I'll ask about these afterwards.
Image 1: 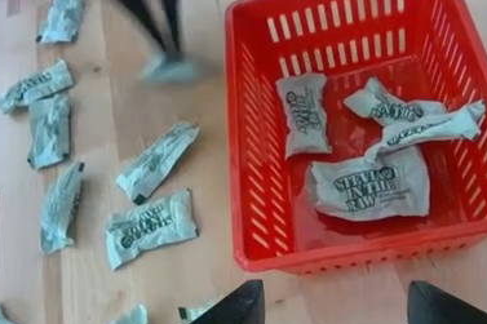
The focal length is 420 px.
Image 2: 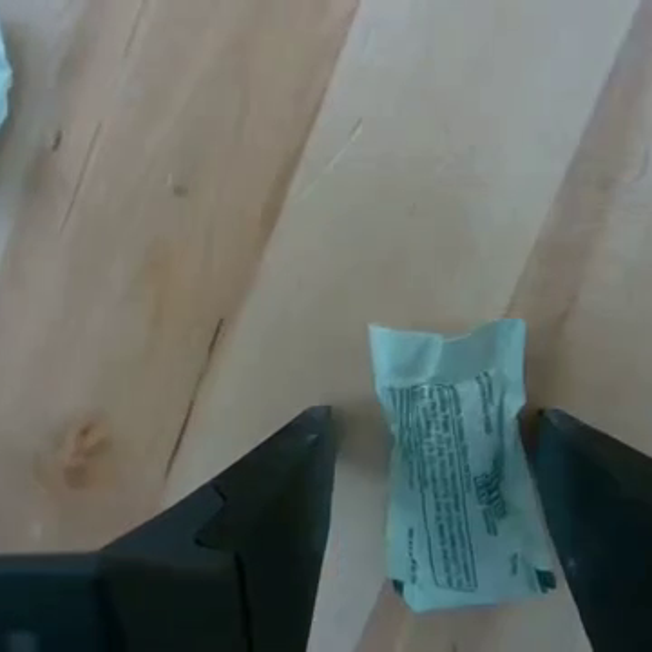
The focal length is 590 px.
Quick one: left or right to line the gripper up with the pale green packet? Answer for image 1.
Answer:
Left
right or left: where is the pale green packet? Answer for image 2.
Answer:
Right
